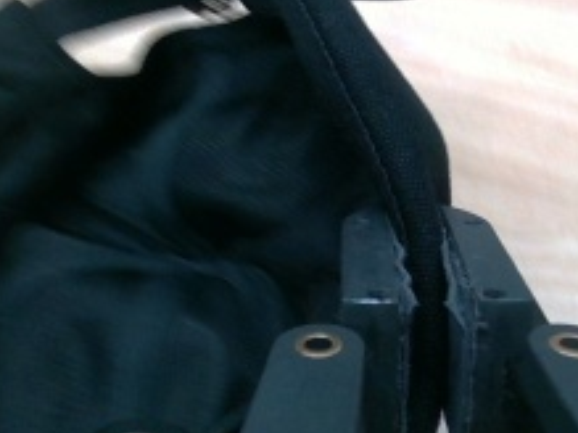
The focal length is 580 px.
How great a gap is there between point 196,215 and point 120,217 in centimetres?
3.0

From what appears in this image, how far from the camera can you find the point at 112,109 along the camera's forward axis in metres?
0.198

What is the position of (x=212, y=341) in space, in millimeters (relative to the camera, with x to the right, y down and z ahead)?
(-21, 36, 169)

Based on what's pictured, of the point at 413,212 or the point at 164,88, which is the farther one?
the point at 164,88

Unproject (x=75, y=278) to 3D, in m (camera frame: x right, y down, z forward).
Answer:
(-0.066, 0.019, 0.188)

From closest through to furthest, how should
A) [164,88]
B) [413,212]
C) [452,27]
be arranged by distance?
[413,212] → [164,88] → [452,27]

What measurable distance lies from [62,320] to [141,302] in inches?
0.91

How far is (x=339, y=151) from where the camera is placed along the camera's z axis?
16.9 centimetres

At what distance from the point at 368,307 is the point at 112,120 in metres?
0.147

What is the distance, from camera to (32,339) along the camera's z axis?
177 millimetres

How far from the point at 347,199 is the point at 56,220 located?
100 mm

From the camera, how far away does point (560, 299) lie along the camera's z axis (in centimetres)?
17.2

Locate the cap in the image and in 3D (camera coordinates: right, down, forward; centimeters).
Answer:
[130,297], at (-4.7, 2.5, 18.2)

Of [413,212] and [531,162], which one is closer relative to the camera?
[413,212]

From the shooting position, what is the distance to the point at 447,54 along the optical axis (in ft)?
0.816

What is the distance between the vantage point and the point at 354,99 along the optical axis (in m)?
0.103

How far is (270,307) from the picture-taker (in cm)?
17.8

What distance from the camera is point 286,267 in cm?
17.8
